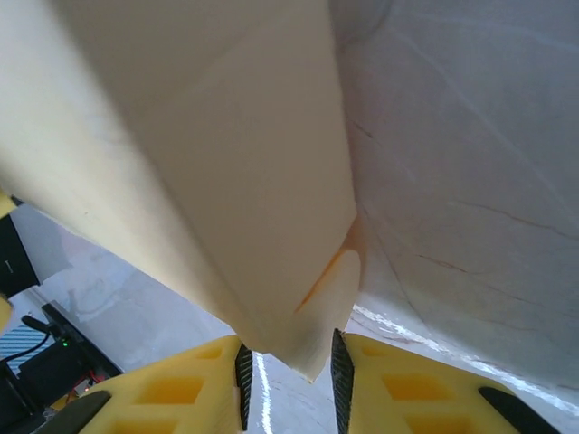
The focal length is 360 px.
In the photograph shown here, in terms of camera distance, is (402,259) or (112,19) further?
(402,259)

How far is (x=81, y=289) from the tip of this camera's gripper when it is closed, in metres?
0.309

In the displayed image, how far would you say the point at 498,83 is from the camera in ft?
0.199

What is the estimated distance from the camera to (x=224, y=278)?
6.0cm

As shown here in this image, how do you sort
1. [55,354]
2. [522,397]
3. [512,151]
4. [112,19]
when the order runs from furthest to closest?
[55,354], [522,397], [512,151], [112,19]

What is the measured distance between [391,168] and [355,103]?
0.055 ft

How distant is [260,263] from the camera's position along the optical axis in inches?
2.62

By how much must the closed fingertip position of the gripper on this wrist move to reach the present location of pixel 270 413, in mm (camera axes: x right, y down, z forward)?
(-9, 67, 91)

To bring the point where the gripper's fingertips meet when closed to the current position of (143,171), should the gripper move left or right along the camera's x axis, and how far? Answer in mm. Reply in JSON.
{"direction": "left", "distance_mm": 20}

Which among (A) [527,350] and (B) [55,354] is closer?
(A) [527,350]

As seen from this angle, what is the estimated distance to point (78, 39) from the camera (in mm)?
36

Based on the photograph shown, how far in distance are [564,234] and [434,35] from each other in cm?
4.3

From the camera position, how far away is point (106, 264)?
248mm

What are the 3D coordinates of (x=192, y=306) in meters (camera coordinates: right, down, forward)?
(-0.049, 0.046, 0.185)

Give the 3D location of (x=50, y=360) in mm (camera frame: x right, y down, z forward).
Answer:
(-285, 172, 427)

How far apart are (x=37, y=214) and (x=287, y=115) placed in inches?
13.03

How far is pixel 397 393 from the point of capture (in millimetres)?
71

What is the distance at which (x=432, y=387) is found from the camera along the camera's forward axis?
0.066 m

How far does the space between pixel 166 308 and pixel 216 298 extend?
6.49 inches

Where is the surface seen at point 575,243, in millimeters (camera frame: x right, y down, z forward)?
(53, 5, 64)

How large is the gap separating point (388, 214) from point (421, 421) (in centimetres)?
4.5

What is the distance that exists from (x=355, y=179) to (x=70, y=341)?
49.3 centimetres

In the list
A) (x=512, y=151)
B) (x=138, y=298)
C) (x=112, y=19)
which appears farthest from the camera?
(x=138, y=298)

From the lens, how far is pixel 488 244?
74mm

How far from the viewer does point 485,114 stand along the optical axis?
2.52 inches

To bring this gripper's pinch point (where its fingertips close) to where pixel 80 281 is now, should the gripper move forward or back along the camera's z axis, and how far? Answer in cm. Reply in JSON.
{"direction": "forward", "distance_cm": 22.6}

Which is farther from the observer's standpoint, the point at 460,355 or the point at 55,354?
the point at 55,354
